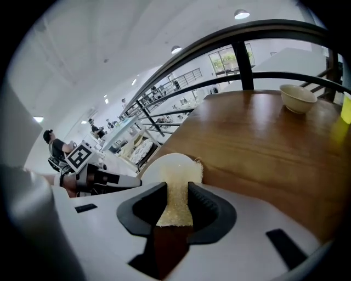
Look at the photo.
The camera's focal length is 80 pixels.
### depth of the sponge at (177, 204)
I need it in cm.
Around 9.8 cm.

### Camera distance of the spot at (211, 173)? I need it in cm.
Around 14.1 cm.

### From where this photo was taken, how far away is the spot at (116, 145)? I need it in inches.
Around 71.1 in.

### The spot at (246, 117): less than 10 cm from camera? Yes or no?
No.

